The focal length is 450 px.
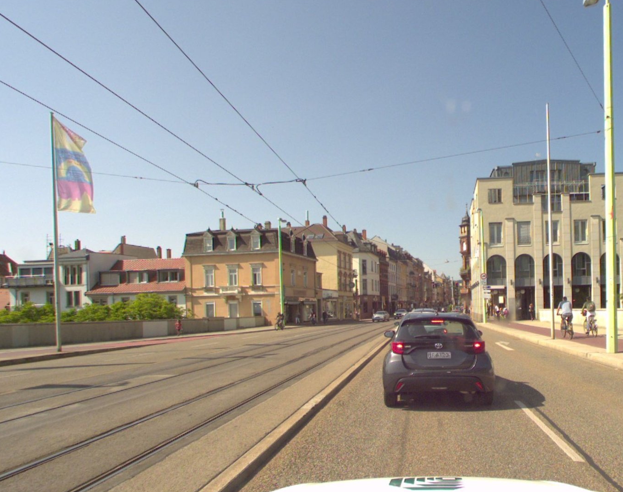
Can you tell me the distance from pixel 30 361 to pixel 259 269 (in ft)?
108

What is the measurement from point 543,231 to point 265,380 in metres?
40.2

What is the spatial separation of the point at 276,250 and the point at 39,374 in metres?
36.7

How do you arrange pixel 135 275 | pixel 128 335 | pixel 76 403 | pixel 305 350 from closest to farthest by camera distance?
pixel 76 403 → pixel 305 350 → pixel 128 335 → pixel 135 275

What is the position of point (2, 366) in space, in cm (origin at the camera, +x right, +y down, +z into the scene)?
(-1042, 430, 1820)

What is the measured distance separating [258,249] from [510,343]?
37.0 meters

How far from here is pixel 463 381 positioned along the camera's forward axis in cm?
618

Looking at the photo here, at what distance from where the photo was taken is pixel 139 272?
190 ft

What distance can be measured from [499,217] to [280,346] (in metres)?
31.8

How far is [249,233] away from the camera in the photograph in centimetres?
5307

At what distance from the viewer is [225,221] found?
203ft

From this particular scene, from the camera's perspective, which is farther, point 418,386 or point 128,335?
point 128,335

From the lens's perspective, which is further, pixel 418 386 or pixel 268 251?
pixel 268 251

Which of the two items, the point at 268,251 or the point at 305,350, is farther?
the point at 268,251

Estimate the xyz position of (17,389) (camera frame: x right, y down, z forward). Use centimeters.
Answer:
(-623, 319, 1125)

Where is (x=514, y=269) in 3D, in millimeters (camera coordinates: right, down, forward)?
(20350, 2014, 41989)

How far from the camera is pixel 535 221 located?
4196cm

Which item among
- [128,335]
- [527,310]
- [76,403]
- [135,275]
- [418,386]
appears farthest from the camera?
[135,275]

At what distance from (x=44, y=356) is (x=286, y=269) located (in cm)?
3350

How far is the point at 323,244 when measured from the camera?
70008mm

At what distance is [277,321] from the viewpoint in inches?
1968

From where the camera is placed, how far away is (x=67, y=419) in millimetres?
6931

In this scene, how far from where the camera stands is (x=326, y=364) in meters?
12.1
